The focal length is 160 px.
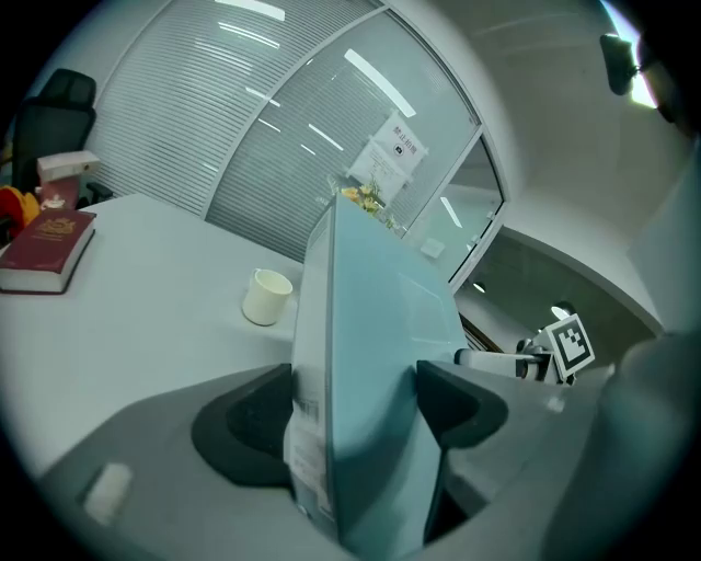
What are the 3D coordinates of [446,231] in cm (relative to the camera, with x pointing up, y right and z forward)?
(58.7, 107.3, 167.9)

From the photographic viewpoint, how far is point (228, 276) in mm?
361

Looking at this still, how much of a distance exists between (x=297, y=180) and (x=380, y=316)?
84.7cm

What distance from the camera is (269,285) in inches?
13.15

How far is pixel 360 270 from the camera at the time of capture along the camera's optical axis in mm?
97

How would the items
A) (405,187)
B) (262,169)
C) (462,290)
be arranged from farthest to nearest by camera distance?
(462,290) > (405,187) > (262,169)

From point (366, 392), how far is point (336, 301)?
0.045 meters

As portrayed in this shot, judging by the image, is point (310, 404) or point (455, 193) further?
point (455, 193)

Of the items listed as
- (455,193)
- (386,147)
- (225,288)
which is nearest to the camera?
(225,288)

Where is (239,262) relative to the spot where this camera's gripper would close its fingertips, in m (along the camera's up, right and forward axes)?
(0.117, -0.344, 0.328)

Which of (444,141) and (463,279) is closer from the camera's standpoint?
(444,141)

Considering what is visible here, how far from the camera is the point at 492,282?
414.5 cm

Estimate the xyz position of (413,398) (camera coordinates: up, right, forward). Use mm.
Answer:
(-68, 37, 83)

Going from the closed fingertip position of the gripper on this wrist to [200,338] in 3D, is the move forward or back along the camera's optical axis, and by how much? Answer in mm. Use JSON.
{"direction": "forward", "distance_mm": 93}

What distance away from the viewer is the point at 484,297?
172.47 inches

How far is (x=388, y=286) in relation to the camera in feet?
0.340

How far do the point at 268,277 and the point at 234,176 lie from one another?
65.4 cm

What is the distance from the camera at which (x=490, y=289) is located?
4.266 meters

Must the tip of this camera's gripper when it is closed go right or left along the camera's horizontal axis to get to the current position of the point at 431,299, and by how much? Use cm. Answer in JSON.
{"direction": "right", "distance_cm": 5.8}

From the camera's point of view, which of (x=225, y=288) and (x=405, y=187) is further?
(x=405, y=187)

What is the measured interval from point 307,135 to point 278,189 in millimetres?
290

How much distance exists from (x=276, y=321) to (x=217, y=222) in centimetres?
70.3

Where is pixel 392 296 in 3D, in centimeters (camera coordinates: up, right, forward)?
(-0.8, 2.6, 10.3)

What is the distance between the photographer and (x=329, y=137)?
636 millimetres

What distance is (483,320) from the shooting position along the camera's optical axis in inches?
169.94

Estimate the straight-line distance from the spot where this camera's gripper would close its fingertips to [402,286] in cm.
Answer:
5.8

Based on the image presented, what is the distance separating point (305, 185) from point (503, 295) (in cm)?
581.7
